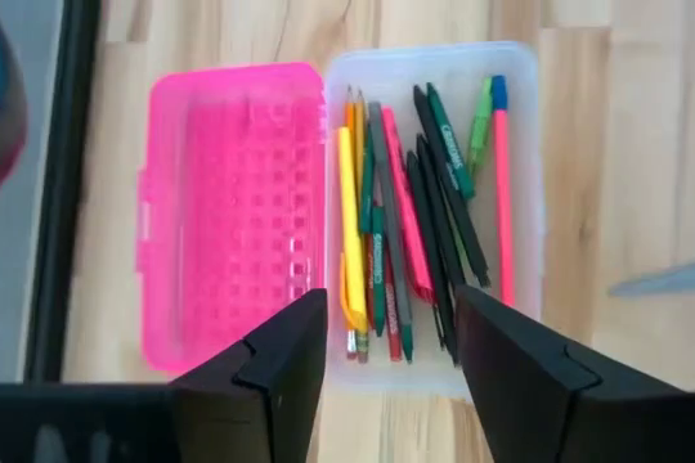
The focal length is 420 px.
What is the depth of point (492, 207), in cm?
28.1
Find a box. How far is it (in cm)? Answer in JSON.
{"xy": [382, 71], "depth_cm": 28.4}
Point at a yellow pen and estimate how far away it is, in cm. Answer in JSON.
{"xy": [357, 306], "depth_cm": 27.6}
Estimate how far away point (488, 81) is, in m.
0.279
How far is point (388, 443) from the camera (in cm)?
28.9
